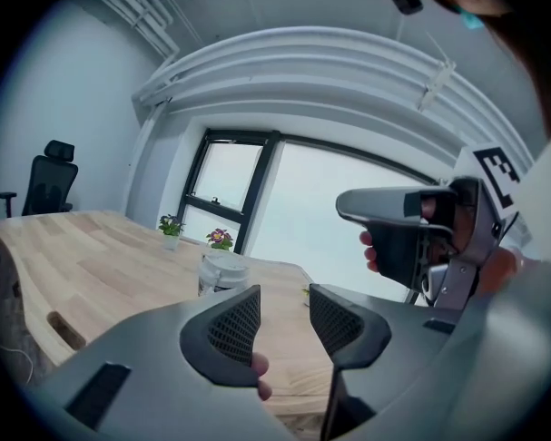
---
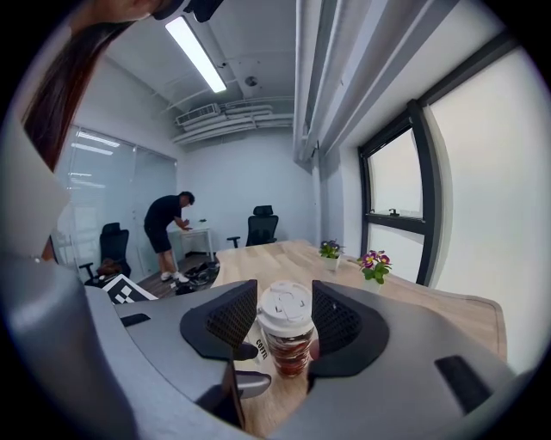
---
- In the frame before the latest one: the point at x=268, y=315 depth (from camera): 0.35 meters
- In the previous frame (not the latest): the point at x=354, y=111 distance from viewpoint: 0.76 meters
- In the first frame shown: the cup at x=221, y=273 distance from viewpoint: 0.19 meters
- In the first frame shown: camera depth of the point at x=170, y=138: 1.27 meters
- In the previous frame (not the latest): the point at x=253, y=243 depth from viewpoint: 1.29 meters
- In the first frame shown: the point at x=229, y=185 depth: 1.38 meters
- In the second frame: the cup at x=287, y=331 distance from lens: 0.13 meters
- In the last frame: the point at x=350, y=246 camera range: 1.52 meters
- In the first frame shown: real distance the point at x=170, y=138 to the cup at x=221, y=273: 1.90 meters
